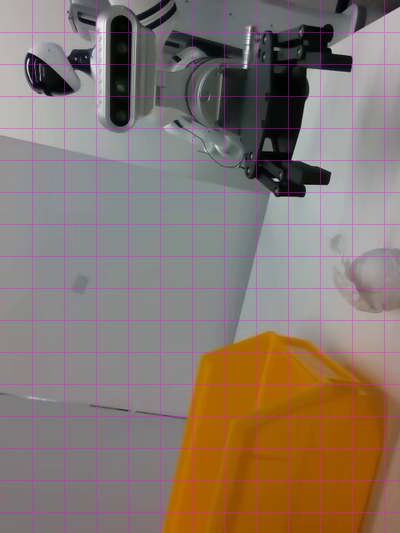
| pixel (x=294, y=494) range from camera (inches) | 14.2 |
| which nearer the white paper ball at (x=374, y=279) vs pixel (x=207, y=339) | white paper ball at (x=374, y=279) |
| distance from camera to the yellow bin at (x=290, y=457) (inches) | 14.0 |
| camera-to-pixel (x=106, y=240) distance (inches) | 31.6 |
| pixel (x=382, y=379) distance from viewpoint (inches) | 15.5 |
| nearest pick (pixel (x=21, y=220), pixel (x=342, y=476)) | pixel (x=342, y=476) |
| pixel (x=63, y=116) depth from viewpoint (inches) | 88.4 |
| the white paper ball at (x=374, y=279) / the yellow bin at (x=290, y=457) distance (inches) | 5.4 |
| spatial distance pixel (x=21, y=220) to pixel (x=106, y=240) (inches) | 5.1 |
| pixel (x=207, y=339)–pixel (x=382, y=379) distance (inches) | 18.7 |
